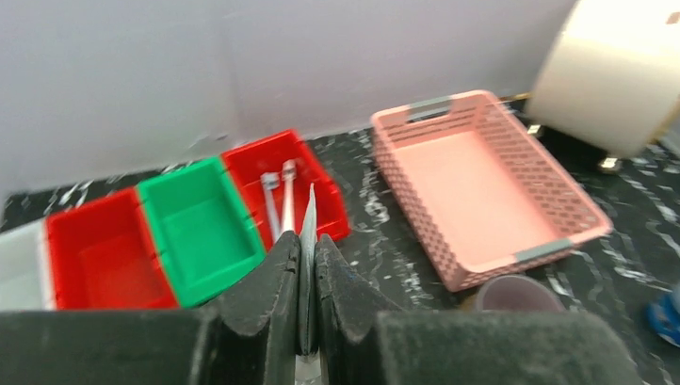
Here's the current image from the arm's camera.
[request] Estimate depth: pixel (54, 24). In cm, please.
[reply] 47.1 centimeters
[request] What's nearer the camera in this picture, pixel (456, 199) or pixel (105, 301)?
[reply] pixel (105, 301)
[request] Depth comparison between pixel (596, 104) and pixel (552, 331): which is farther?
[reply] pixel (596, 104)
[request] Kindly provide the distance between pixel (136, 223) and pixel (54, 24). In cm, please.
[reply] 27.7 centimeters
